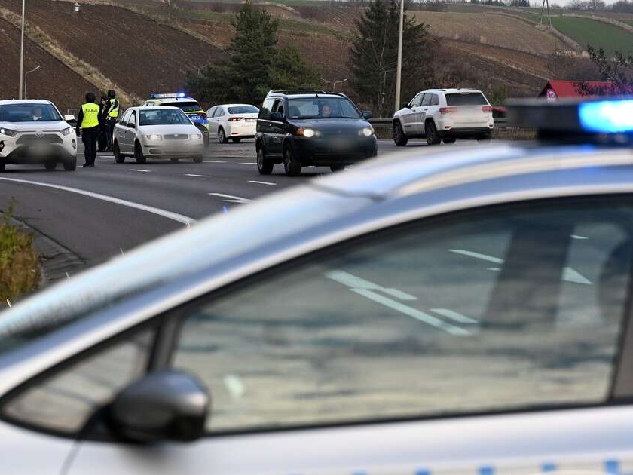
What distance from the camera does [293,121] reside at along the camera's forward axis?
25.4 m

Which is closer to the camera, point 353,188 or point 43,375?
point 43,375

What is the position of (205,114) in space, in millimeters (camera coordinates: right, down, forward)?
(-4292, -4759, 51983)

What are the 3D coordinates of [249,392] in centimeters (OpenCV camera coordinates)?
(-13, 30, 260)

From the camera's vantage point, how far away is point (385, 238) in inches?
104

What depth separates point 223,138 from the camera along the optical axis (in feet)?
169

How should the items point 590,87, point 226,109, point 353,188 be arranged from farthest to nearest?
point 226,109 → point 590,87 → point 353,188

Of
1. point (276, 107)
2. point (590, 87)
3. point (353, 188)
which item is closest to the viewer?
point (353, 188)

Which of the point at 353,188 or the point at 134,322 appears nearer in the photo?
the point at 134,322

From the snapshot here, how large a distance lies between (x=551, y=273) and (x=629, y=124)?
0.43 metres

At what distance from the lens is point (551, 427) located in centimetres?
253

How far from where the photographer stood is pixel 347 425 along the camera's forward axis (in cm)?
253

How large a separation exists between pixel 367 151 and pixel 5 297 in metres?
15.3

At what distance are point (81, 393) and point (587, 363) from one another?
982mm

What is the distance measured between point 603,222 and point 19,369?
1.20m

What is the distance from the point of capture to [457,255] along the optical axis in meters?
2.84

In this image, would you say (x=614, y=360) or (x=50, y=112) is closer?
(x=614, y=360)

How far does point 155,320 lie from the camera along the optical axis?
8.28ft

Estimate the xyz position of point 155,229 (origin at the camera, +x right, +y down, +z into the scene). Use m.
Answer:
(-1.89, -0.09, 15.80)

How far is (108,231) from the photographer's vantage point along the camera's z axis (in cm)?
1591

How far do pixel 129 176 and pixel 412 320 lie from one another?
24306 mm

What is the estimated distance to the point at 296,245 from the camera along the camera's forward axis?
2604mm

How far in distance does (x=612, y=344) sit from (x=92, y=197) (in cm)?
1887
